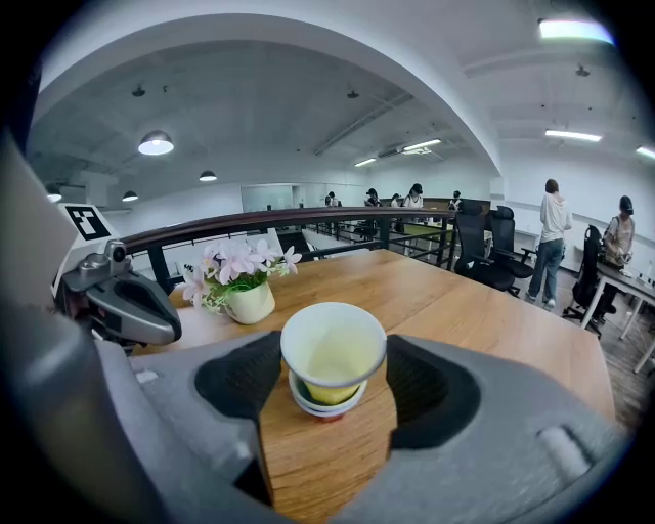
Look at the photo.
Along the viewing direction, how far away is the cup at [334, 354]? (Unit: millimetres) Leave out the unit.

109

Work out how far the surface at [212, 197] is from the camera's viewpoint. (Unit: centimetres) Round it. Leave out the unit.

425

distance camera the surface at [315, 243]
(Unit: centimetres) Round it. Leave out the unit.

458

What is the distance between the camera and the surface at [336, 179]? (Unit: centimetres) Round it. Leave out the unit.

582

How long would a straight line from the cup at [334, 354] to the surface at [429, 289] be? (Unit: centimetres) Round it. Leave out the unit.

44

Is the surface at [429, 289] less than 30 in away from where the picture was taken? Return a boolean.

True

